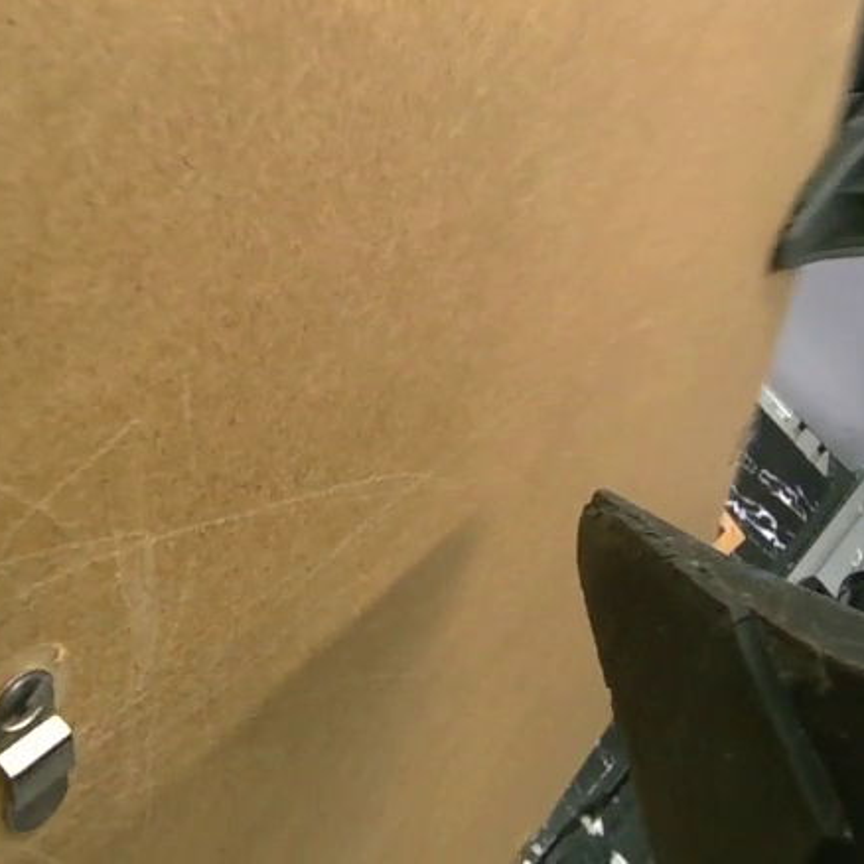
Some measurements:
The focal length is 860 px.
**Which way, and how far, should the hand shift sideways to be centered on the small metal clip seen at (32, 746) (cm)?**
left 3.2

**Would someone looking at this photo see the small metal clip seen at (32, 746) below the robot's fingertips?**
yes

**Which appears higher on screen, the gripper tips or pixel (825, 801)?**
the gripper tips

